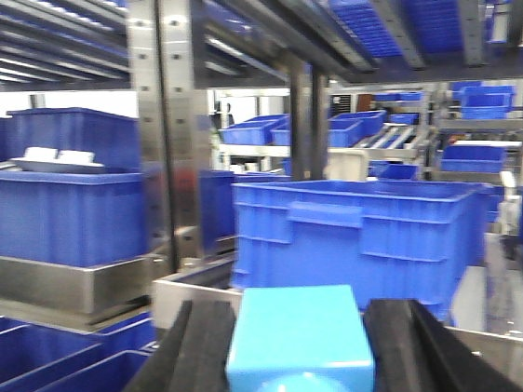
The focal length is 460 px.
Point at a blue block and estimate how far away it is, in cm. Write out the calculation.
Pixel: (301, 367)
Edges: (226, 366), (373, 366)
Apparent span = 373 - 226 = 147 px
Physical span: about 2.9 cm
Distance from the camera = focal length * physical span / apparent span = 460 * 2.9 / 147 = 9.1 cm
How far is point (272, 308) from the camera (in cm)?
10.8
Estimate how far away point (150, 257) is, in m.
0.810
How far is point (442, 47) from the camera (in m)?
1.218
